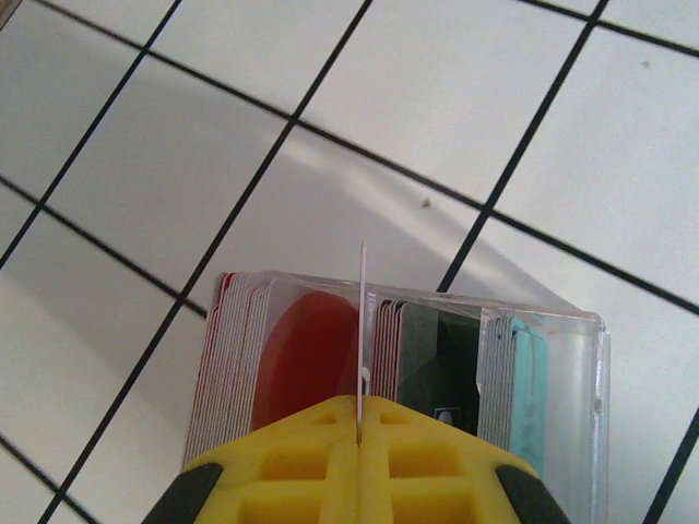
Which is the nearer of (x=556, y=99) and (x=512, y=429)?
(x=512, y=429)

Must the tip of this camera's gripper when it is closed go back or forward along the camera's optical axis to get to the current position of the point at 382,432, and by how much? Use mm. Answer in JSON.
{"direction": "back", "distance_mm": 19}

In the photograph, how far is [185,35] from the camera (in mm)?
230

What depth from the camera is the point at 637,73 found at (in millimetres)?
181

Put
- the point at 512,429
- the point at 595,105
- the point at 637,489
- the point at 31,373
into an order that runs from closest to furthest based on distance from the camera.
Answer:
the point at 512,429 < the point at 637,489 < the point at 595,105 < the point at 31,373

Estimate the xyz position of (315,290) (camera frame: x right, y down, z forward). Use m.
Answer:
(-0.008, 0.007, 0.110)

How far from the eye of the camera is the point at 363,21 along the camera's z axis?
212 mm

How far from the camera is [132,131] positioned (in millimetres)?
223

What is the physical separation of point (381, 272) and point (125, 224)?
13.0 cm

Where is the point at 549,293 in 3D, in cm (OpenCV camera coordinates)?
(8.0, 1.1, 16.9)

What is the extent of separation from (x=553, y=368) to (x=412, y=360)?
0.05 m

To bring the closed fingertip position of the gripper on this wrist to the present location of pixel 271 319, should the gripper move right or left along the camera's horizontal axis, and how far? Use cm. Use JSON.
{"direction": "left", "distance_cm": 2.0}

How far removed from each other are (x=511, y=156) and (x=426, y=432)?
0.473ft

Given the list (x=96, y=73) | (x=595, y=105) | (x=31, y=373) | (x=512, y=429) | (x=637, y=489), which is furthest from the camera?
(x=96, y=73)

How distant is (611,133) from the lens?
0.18 m

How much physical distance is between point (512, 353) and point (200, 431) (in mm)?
83

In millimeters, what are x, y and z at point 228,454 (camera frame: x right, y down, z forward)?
(-19, 30, 68)

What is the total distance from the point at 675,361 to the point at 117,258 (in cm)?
24.1

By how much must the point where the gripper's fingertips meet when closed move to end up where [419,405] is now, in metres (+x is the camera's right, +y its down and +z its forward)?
(0.017, 0.002, 0.016)

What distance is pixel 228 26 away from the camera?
0.741ft

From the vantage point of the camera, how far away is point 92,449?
0.626 ft

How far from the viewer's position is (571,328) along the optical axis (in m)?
0.14

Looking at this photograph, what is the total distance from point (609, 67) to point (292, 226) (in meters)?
0.15

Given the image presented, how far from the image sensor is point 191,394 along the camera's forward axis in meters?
0.19

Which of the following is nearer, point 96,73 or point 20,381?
point 20,381

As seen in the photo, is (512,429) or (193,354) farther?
(193,354)

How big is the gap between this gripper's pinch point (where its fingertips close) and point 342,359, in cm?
1.7
